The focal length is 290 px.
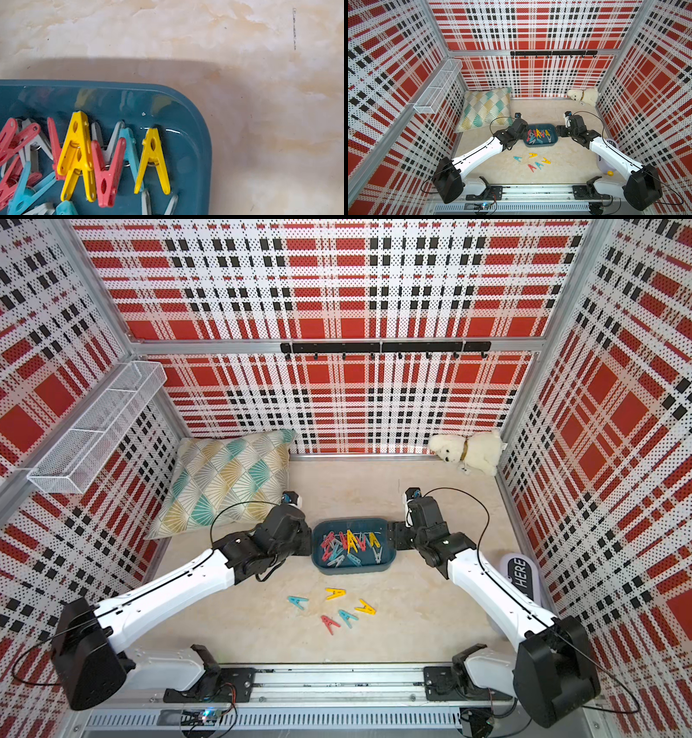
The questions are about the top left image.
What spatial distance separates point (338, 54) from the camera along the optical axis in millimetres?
258

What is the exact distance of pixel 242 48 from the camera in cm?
28.2

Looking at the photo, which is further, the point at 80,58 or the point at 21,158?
the point at 80,58

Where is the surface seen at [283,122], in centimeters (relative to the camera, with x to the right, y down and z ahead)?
(9.9, 1.3, 25.0)

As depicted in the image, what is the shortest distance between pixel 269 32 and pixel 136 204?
199 millimetres

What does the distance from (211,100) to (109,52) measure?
0.126 meters

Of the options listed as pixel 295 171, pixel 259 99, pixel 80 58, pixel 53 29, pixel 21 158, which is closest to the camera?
pixel 295 171

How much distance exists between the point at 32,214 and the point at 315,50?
29.9cm

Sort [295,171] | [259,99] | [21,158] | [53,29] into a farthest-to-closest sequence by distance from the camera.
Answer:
[53,29]
[21,158]
[259,99]
[295,171]

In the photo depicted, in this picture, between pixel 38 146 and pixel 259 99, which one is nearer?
pixel 259 99

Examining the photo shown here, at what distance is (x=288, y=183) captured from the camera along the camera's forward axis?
0.233 m

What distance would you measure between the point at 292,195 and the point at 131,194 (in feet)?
0.453

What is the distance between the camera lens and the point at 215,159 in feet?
0.828

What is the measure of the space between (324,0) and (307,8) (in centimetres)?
1.8

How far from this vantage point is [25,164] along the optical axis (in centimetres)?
28.0

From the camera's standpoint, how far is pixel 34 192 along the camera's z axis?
10.81 inches

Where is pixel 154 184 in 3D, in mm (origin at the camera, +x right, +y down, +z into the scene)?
(-15, 64, 253)

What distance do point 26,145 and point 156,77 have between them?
143 mm

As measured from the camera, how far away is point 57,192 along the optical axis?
10.81 inches

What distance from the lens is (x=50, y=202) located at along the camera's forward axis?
0.895 ft

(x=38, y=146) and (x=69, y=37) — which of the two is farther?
(x=69, y=37)

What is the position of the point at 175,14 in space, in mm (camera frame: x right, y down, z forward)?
(5, -94, 313)

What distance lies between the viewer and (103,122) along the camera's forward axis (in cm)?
28.1
